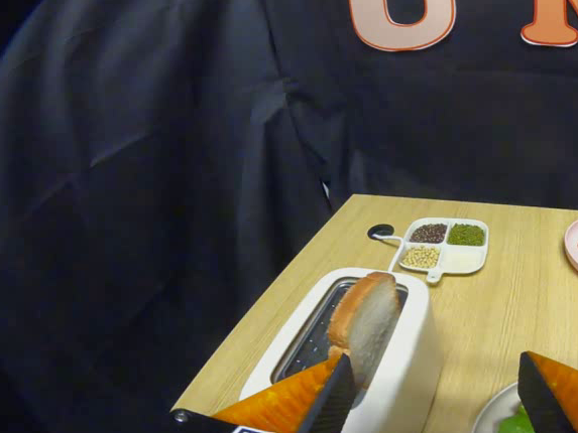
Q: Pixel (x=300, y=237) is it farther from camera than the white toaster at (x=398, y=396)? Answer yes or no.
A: Yes.
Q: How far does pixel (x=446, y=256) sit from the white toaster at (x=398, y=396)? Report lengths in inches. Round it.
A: 15
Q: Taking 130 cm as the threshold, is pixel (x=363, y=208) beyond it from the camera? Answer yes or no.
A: No.
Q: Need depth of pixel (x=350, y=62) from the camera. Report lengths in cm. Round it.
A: 82
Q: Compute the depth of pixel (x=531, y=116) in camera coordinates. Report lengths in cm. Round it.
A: 55
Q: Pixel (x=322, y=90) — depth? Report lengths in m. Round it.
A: 0.92
